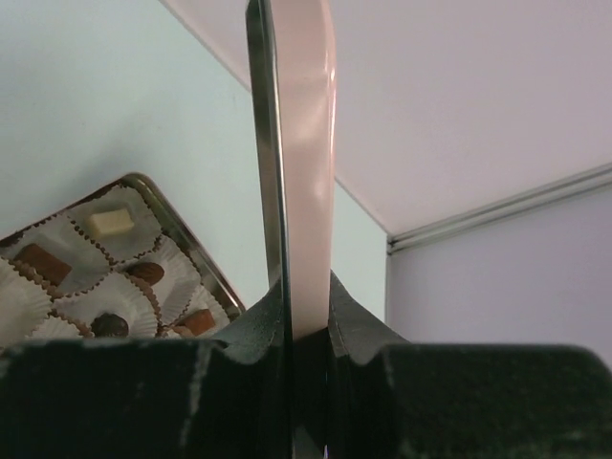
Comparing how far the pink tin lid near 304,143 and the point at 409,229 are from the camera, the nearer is the pink tin lid near 304,143.
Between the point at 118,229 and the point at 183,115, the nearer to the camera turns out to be the point at 118,229.
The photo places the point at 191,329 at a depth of 35 centimetres.
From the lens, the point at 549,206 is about 69 centimetres away.
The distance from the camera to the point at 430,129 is 63 centimetres.
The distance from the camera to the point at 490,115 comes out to 60 centimetres.
